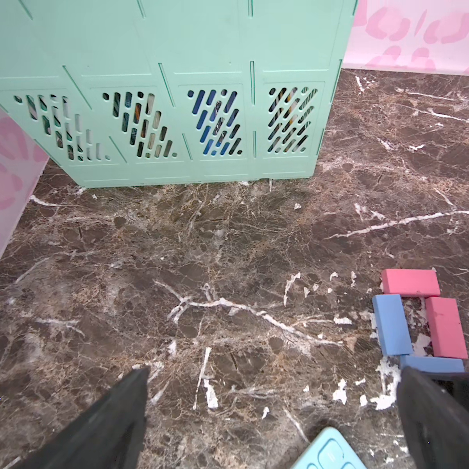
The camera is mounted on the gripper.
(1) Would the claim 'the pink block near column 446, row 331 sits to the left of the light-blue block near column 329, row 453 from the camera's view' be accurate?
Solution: No
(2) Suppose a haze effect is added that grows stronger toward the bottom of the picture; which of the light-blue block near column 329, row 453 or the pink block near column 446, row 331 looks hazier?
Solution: The light-blue block
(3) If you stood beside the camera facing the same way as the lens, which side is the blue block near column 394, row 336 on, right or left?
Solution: Right
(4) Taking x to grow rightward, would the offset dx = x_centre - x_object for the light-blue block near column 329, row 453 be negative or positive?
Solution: Negative
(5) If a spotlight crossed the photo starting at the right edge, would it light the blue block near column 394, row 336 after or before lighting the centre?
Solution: Before
